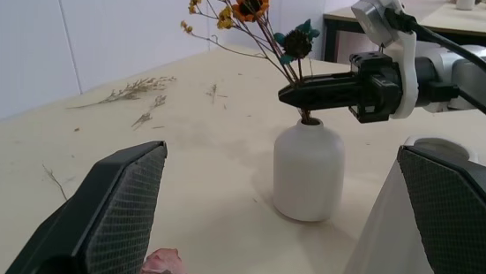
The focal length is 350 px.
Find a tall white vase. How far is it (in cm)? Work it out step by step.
Pixel: (309, 157)
Edge pixels: (309, 125), (309, 220)
Span in pixels = 220 - 125 = 95 px
Real span ≈ 9.4 cm
Distance from the camera = focal length · real span / span in pixels = 350 · 9.4 / 95 = 34.6 cm
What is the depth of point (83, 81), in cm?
66.1
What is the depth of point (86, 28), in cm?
63.9
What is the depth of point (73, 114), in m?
0.583
